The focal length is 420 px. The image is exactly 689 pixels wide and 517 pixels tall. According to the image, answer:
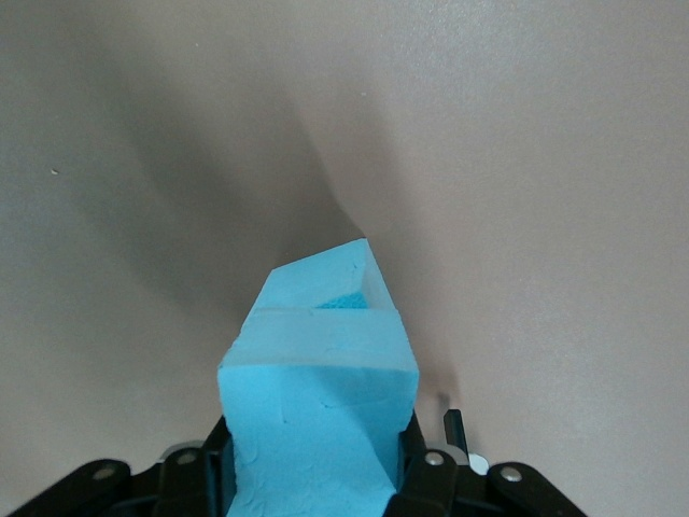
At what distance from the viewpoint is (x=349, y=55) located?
7.58 inches

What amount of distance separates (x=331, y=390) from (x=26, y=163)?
0.716ft

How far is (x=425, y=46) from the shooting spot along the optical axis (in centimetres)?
18.9

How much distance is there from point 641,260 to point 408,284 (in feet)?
0.418

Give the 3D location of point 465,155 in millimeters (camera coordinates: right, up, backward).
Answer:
(59, 54, -209)

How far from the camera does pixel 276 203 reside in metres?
0.226

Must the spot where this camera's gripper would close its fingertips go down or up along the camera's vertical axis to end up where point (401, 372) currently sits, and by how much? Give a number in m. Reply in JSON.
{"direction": "up", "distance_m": 0.030}

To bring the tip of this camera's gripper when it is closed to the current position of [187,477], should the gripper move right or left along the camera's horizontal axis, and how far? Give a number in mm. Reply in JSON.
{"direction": "left", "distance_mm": 30}

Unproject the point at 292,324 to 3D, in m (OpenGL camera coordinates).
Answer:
(-0.020, -0.022, -0.150)

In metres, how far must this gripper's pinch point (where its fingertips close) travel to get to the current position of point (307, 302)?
0.050

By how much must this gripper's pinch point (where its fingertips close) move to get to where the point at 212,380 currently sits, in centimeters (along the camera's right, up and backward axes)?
(-8.2, -1.8, -11.9)

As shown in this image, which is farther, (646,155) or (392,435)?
(646,155)

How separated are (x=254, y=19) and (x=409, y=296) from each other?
0.163 metres

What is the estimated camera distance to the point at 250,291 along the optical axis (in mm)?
251

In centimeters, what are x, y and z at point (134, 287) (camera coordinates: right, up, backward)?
(-13.1, -1.5, -25.5)

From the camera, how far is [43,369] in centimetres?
28.9

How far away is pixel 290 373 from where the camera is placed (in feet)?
0.393

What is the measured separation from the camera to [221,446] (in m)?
0.123

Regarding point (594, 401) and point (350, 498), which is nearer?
point (350, 498)

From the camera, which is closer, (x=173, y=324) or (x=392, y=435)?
(x=392, y=435)

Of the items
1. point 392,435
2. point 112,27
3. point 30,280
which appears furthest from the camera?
point 30,280

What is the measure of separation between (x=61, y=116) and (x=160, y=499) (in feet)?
0.674

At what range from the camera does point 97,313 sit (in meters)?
0.265

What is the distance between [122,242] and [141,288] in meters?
0.030

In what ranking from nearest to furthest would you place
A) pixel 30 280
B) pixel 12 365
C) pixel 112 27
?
pixel 112 27, pixel 30 280, pixel 12 365

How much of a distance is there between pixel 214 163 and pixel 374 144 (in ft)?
0.274

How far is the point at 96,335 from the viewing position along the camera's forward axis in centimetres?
27.3
